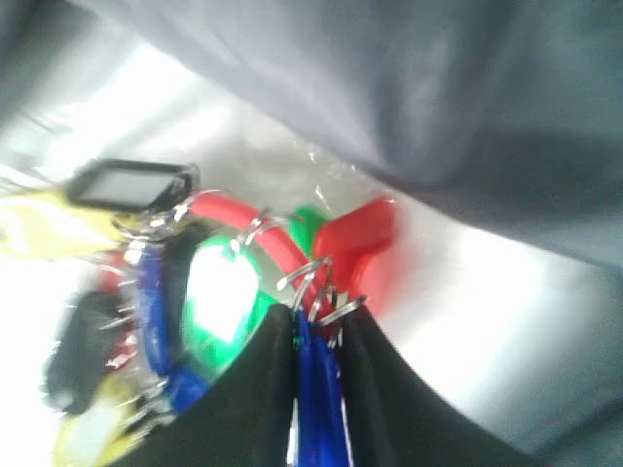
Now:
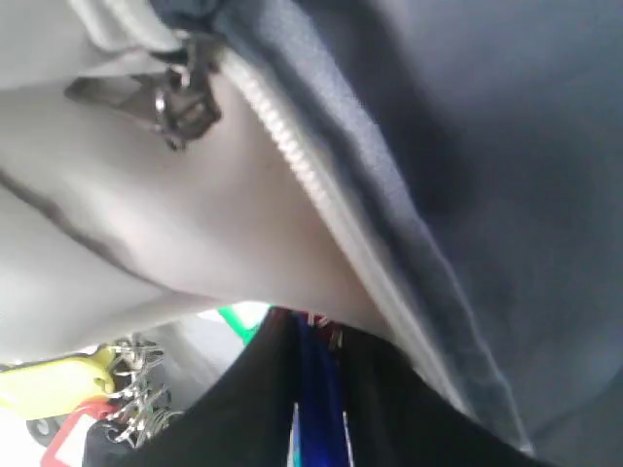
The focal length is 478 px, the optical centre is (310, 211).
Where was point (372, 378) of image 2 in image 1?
on the gripper
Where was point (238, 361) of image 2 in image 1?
on the gripper
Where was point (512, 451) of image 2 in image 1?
on the gripper
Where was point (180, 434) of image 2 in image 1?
on the gripper
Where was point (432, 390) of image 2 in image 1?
on the gripper
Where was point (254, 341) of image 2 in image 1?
on the gripper
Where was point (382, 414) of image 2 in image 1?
on the gripper
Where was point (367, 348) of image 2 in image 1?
on the gripper
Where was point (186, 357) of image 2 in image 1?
out of view
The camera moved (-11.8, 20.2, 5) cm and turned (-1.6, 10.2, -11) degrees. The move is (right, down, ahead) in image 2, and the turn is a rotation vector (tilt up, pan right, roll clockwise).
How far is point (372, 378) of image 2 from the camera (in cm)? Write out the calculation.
Same point in image 1: it moves with the camera, so can't triangulate
Depth ≈ 8.3 cm
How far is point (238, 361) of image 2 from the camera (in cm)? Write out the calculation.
Same point in image 1: it moves with the camera, so can't triangulate
Depth ≈ 8.9 cm
